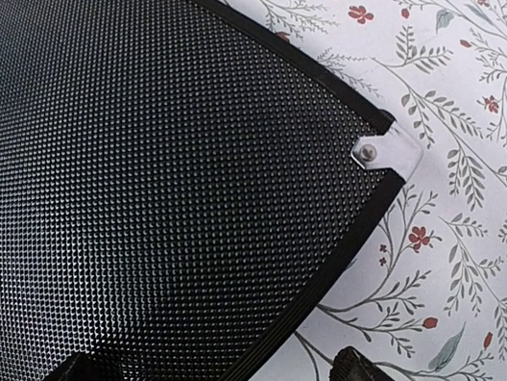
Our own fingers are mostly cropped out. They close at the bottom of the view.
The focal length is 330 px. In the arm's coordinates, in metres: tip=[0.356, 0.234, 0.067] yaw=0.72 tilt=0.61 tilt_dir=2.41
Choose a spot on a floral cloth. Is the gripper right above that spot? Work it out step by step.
Floral cloth: pixel (422, 43)
Spot straight below the gripper: (213, 370)
Error right in the image ≈ 0.137 m
Error up in the image ≈ 0.162 m
Image right, in the arm's axes = (cos(yaw), sin(yaw)) = (cos(0.72), sin(0.72)) = (0.752, 0.659)
Image up, in the arm's axes = (-sin(yaw), cos(yaw)) = (-0.659, 0.752)
Move = error right × image right + error up × image up = 0.137 × (0.752, 0.659) + 0.162 × (-0.659, 0.752) = (-0.004, 0.212) m
Goal = tip + move = (0.356, 0.234) + (-0.004, 0.212) = (0.352, 0.446) m
Length of the move = √((-0.004)² + 0.212²) = 0.212 m
Lined up (within 0.02 m)? 0.212 ≥ 0.02, so no
